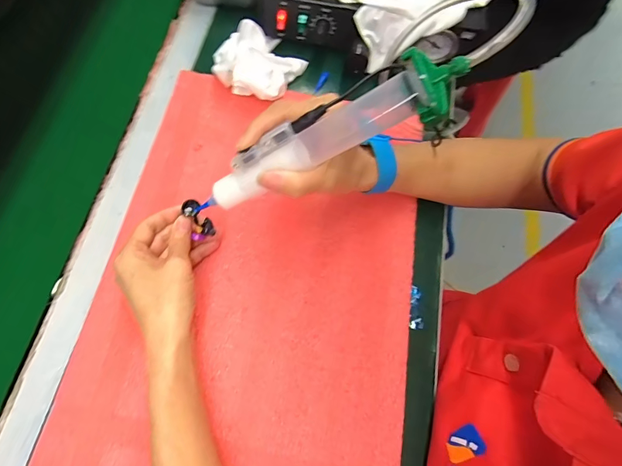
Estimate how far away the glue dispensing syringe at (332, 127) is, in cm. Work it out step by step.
Edges: (195, 211), (468, 61)
Actual span ≈ 20.8 cm
Apparent span = √((468 − 195)² + (211 − 61)²) = 311 px
Focal length ≈ 370 px
Distance from the camera = focal length × actual span / apparent span = 370 × 20.8 / 311 = 24.7 cm
